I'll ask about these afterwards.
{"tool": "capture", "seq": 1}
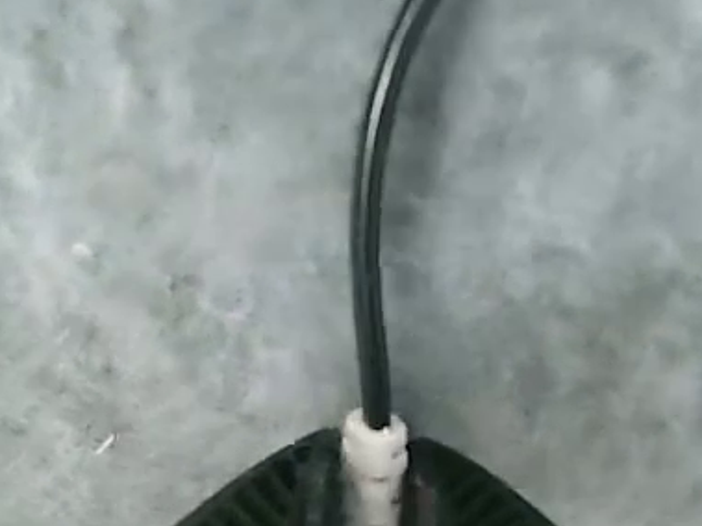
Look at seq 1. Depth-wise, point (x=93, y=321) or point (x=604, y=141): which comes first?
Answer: Point (x=604, y=141) is nearer.
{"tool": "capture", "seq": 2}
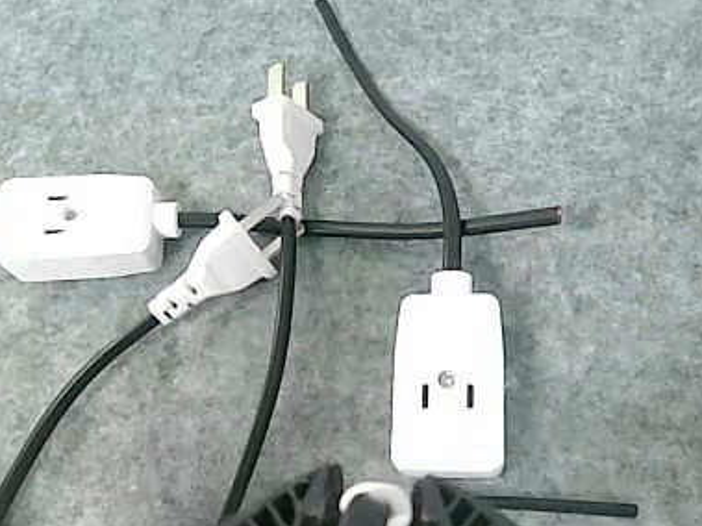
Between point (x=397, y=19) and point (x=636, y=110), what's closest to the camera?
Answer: Point (x=636, y=110), I think.
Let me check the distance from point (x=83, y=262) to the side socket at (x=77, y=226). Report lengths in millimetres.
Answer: It comes to 11mm.
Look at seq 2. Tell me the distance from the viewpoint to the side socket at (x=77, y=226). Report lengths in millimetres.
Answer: Around 274mm.
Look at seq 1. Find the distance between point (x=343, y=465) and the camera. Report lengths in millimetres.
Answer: It's about 117mm away.
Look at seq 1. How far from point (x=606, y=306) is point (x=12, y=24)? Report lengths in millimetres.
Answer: Around 81mm.
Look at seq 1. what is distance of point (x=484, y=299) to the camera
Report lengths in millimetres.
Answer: 109mm, roughly.
